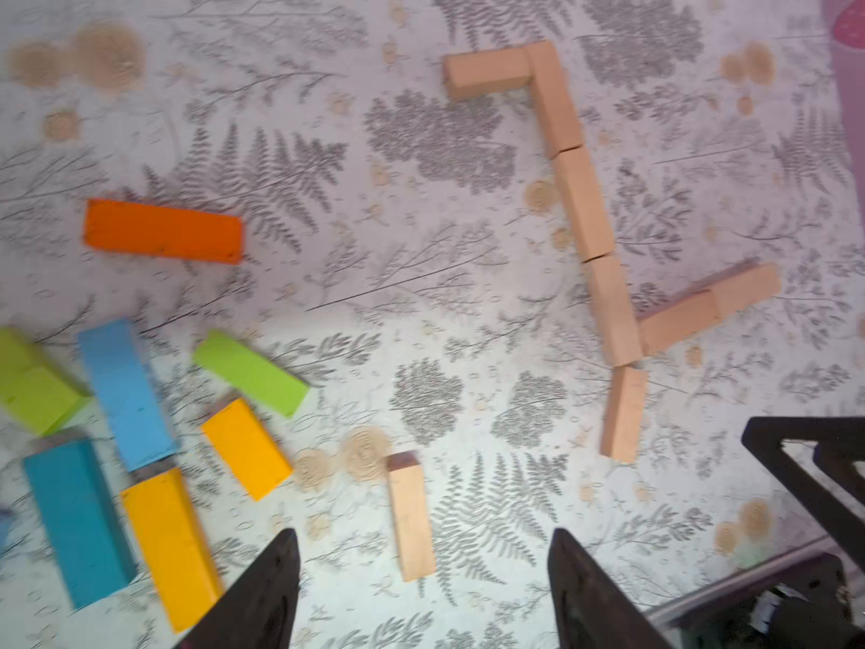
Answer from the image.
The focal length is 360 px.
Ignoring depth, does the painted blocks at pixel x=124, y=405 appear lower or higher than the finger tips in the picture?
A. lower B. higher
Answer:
B
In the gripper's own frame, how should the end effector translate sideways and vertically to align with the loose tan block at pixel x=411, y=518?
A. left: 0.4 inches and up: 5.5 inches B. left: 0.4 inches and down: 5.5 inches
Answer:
B
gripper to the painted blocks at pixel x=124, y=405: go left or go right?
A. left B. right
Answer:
A
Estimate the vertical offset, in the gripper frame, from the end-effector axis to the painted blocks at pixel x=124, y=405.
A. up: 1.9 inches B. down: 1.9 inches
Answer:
B
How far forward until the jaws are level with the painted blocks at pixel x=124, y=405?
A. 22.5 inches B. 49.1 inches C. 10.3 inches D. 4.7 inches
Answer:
D
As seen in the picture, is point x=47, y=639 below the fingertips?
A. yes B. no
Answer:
A
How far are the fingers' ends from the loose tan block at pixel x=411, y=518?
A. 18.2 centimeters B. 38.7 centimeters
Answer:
A
